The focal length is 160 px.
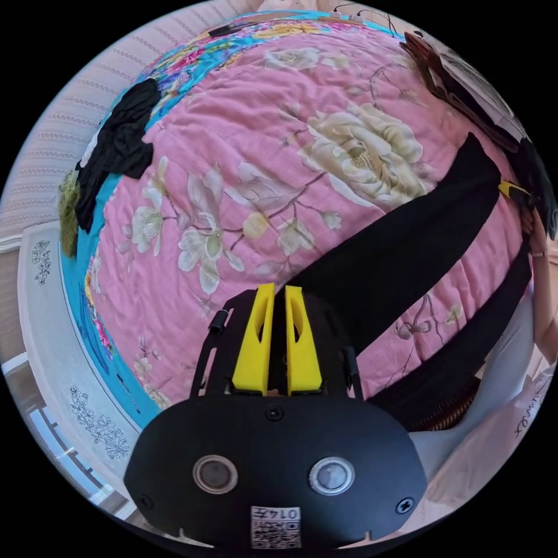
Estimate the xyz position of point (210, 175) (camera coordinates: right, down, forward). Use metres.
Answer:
(-0.112, -0.173, 0.213)

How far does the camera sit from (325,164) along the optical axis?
187mm

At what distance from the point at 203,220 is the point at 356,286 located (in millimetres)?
250

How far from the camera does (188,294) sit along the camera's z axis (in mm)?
260

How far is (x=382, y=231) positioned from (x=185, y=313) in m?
0.341

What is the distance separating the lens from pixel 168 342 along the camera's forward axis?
0.288 m

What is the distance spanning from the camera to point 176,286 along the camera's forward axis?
10.28 inches

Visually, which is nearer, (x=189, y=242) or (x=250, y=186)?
(x=250, y=186)

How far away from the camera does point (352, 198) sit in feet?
0.629

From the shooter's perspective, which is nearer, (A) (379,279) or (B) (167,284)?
(A) (379,279)

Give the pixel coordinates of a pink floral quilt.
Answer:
(232, 150)

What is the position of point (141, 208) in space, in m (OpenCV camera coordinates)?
(-0.289, -0.157, 0.243)

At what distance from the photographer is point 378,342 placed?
211mm

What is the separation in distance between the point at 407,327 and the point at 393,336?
2.7 centimetres

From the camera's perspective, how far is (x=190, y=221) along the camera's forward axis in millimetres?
238

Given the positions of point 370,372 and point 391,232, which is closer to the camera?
point 391,232

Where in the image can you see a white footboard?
[52,343]

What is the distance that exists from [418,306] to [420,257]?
70 millimetres

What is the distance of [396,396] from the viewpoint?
207 mm

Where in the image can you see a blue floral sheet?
[81, 273]
